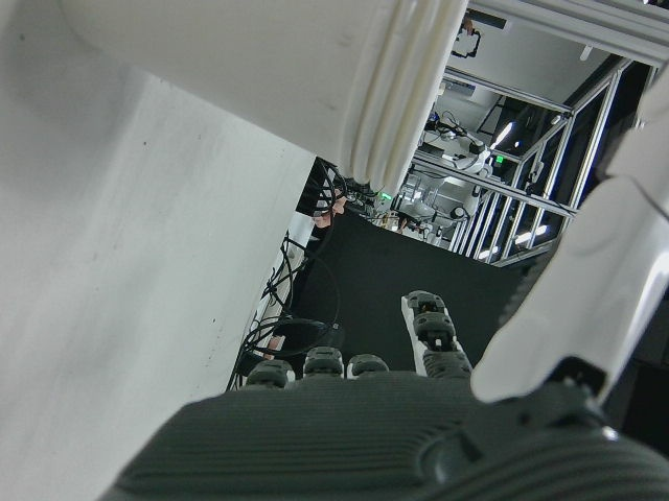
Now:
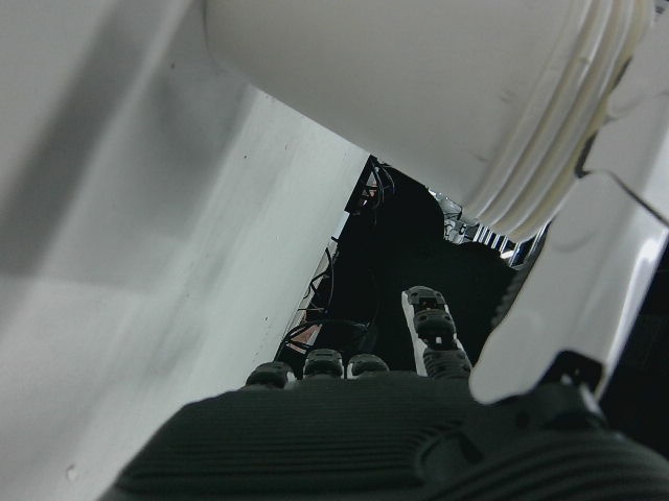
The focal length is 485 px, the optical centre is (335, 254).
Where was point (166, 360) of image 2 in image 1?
[83, 358]
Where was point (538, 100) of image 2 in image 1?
[373, 40]
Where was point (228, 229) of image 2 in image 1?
[138, 220]
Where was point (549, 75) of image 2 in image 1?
[380, 14]
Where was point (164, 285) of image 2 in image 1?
[62, 276]
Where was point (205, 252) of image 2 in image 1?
[111, 243]
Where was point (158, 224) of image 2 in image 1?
[38, 209]
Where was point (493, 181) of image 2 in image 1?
[347, 129]
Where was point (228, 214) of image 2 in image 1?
[135, 204]
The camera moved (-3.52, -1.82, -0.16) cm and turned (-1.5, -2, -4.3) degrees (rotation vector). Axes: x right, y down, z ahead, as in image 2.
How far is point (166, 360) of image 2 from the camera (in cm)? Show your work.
Match in image 1: (83, 358)
Lens distortion: small
With the camera's turn undone = (83, 358) rotated by (1.5, 2, 4.3) degrees = (99, 325)
Disparity in x = 99 − 166 = -67 px
Pixels from centre = 99 − 335 = -236 px
Depth = (focal length × move right − pixels from centre × move ahead) ÷ disparity = (485 × (-3.52) − (-236) × (-0.16)) ÷ (-67) = (-1707.2 − 37.76) ÷ (-67) = -1744.96 ÷ (-67) = 26.0 cm
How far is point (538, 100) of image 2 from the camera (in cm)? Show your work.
Match in image 1: (373, 40)
Lens distortion: small
With the camera's turn undone = (373, 40) rotated by (1.5, 2, 4.3) degrees = (407, 28)
Disparity in x = 407 − 538 = -131 px
Pixels from centre = 407 − 335 = 72 px
Depth = (focal length × move right − pixels from centre × move ahead) ÷ disparity = (485 × (-3.52) − 72 × (-0.16)) ÷ (-131) = (-1707.2 − (-11.52)) ÷ (-131) = -1695.68 ÷ (-131) = 12.9 cm
